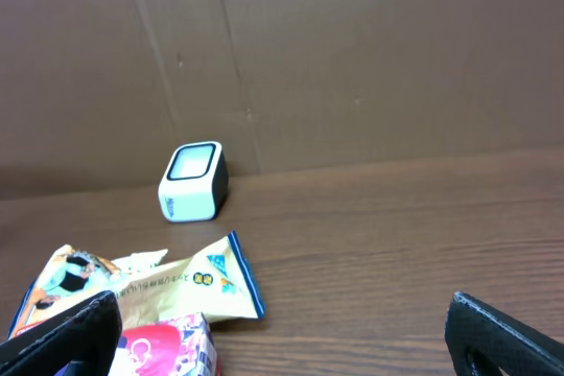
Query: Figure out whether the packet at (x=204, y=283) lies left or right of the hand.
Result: Left
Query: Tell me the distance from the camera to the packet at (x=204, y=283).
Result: 31.1 cm
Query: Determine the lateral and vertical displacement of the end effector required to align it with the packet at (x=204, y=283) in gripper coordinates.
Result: Left 7.2 cm and down 13.9 cm
